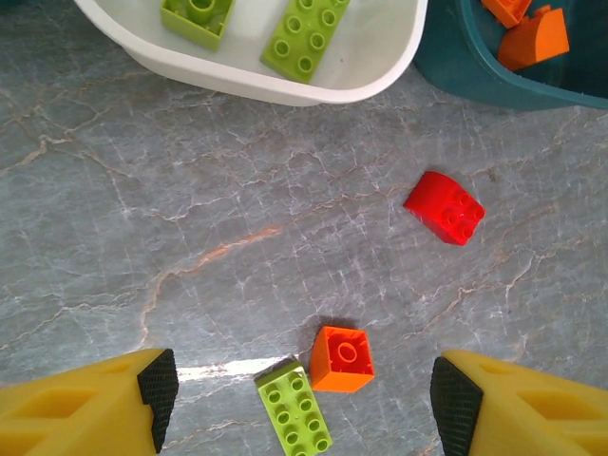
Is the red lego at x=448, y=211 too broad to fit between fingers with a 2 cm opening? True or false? true
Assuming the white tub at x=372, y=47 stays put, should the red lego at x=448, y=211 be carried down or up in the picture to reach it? up
